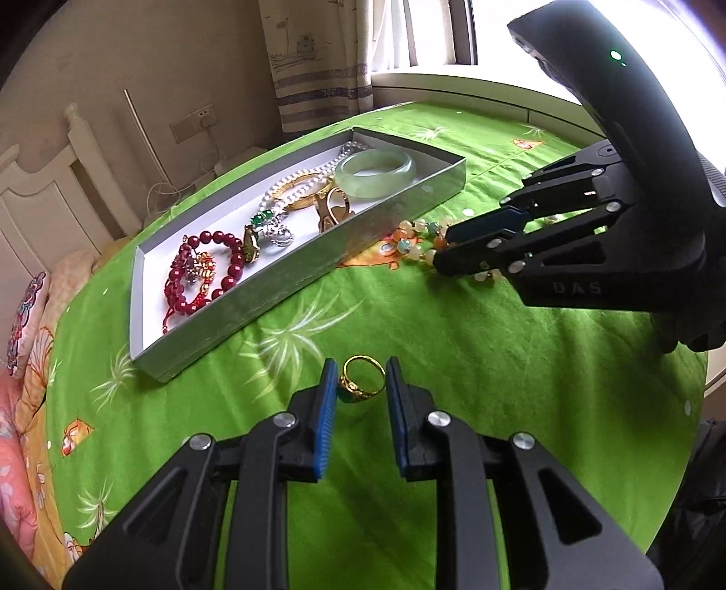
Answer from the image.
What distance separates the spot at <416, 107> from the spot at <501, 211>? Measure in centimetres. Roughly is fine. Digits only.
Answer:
44
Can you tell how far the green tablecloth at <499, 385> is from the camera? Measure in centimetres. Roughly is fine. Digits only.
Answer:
12
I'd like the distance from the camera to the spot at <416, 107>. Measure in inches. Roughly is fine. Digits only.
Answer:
18
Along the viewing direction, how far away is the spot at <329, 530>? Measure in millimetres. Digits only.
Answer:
93
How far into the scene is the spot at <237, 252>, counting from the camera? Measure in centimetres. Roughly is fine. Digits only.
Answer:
21
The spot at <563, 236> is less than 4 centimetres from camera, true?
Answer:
nope
